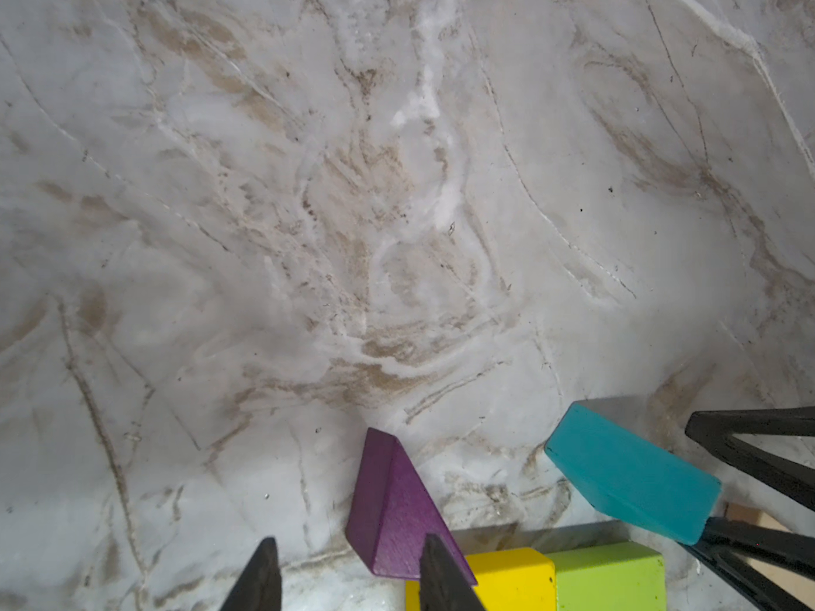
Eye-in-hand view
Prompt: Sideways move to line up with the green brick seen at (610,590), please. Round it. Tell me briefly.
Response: That's 11 centimeters to the right.

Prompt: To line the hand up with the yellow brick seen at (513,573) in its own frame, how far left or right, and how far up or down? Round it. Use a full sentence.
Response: The gripper should go 6 centimeters to the right and 6 centimeters down.

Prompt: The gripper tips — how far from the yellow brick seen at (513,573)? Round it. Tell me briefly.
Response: 10 centimeters, roughly.

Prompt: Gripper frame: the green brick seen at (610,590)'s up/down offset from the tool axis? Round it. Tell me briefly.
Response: Around 8 centimeters down, I think.

